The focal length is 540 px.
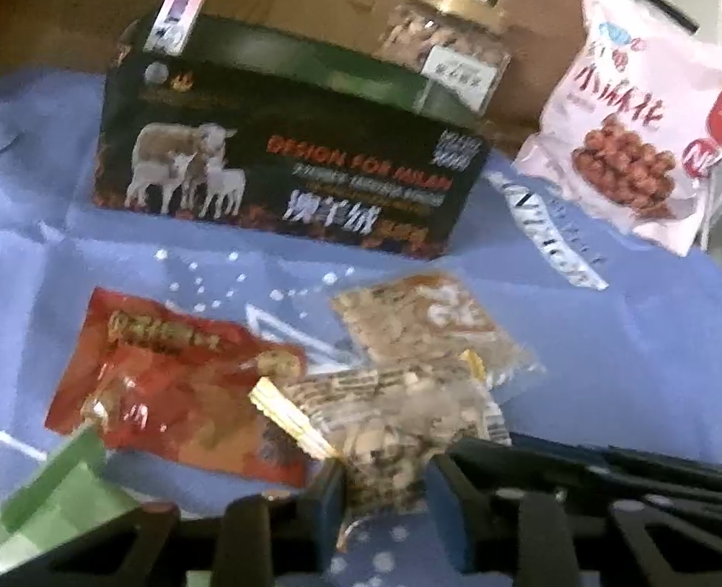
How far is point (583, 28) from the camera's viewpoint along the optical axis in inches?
18.57

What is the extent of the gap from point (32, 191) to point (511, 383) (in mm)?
258

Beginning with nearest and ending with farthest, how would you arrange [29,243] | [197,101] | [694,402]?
[29,243] → [197,101] → [694,402]

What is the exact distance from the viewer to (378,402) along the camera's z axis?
0.166 metres

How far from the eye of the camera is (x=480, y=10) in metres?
0.377

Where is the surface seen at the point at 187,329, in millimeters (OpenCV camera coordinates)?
(-65, 13, 193)

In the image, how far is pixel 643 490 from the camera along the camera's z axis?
0.420 feet

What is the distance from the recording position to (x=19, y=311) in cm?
17.7

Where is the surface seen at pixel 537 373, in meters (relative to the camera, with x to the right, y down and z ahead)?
(0.091, 0.041, 0.265)

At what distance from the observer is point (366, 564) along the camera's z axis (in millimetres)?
156

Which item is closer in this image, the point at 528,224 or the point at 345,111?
the point at 345,111

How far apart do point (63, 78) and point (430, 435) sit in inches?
14.52

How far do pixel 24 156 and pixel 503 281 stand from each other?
0.965 ft

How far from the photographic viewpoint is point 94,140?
11.33 inches

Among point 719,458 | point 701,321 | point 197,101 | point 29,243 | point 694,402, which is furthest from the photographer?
point 701,321

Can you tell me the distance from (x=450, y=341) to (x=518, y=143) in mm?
388

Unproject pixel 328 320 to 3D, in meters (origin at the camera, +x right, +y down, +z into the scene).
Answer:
(-0.015, 0.012, 0.240)

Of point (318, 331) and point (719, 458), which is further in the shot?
point (719, 458)

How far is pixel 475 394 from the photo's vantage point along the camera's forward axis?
0.580 feet

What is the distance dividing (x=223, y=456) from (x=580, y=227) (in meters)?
0.381

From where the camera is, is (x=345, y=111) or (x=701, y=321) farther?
(x=701, y=321)

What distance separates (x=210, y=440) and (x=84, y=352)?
5.4 centimetres

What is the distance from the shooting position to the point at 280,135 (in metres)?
0.247
